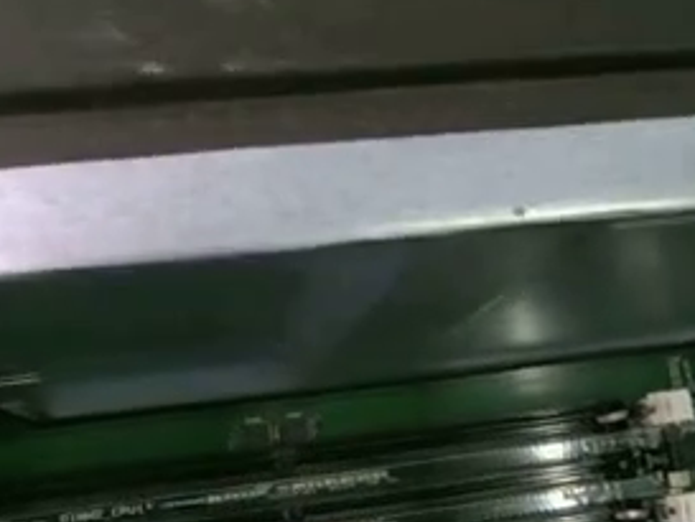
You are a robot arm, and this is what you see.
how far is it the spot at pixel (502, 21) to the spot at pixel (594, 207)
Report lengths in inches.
Estimated: 0.5 inches.
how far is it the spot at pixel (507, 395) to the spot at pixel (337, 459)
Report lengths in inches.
Estimated: 1.6 inches.
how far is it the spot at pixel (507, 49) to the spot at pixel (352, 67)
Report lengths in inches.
Estimated: 0.4 inches.
